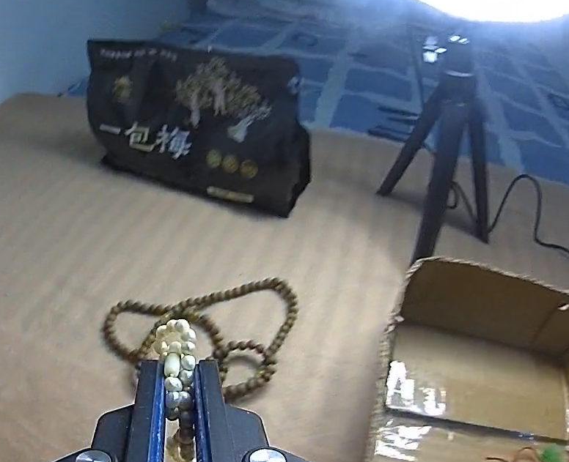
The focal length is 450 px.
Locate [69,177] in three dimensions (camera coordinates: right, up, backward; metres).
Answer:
(-0.238, 0.063, -0.461)

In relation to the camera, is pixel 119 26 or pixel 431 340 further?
pixel 119 26

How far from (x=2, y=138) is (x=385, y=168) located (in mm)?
507

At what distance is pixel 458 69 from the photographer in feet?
1.048

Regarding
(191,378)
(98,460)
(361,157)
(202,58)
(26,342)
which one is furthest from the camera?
(361,157)

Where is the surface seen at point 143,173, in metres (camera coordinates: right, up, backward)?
(-0.148, 0.063, -0.461)

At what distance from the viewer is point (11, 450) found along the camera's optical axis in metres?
0.225

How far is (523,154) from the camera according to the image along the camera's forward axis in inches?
23.75

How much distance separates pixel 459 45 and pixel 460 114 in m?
0.054

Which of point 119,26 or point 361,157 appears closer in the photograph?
point 361,157

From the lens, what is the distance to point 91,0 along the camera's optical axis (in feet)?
2.369

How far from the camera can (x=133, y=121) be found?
43.6 cm

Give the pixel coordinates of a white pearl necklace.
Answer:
[177,348]

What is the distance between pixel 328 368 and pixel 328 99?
482 millimetres

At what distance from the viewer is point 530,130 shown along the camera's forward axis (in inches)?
26.69

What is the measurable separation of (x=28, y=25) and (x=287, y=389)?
0.674m

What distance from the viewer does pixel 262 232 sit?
0.410 m

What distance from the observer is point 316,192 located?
0.464m
